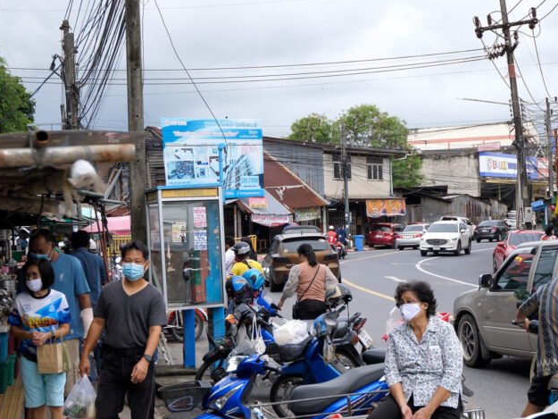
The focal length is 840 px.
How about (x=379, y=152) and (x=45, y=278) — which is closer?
(x=45, y=278)

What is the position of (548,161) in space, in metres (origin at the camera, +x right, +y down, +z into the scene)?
(12.92, -2.30, 40.70)

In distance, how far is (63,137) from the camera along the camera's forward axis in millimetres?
3310

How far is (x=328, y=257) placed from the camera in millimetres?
23818

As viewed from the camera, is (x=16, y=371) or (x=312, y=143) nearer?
(x=16, y=371)

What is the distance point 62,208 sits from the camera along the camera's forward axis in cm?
502

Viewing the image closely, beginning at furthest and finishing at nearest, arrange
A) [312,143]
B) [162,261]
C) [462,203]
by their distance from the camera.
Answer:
1. [462,203]
2. [312,143]
3. [162,261]

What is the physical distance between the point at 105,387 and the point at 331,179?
5318cm

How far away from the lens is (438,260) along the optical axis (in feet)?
133

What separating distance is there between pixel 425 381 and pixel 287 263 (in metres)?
19.3

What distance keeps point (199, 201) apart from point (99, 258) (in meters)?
1.84

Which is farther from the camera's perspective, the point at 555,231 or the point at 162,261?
the point at 555,231

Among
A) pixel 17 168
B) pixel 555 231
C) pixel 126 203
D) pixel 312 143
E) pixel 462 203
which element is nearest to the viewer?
pixel 17 168

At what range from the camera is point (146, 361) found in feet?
20.4

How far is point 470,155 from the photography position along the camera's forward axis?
259 ft

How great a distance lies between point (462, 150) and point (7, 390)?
7230 cm

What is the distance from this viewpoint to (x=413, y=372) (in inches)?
211

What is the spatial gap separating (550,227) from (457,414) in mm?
21914

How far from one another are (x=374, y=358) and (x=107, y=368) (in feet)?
10.7

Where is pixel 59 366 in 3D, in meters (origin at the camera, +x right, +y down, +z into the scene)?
(-1.80, 1.29, 6.81)

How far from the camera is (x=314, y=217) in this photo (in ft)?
177

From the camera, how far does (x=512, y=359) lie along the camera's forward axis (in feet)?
41.2

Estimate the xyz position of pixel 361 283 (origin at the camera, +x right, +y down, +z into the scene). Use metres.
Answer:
(2.72, 2.46, 27.84)
